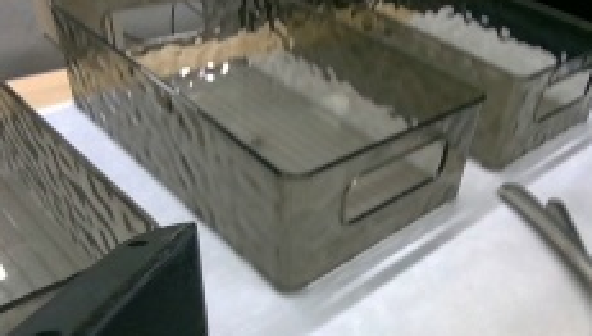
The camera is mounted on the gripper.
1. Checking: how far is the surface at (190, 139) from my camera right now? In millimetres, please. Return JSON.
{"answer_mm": 310}
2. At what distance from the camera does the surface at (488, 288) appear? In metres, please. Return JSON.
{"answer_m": 0.299}
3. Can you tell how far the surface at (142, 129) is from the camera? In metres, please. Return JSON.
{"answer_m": 0.362}
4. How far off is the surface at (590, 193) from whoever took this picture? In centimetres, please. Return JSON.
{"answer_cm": 37.7}
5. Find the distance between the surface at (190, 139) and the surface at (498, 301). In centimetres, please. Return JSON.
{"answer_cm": 18.8}
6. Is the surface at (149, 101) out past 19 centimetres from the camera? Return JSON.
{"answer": true}
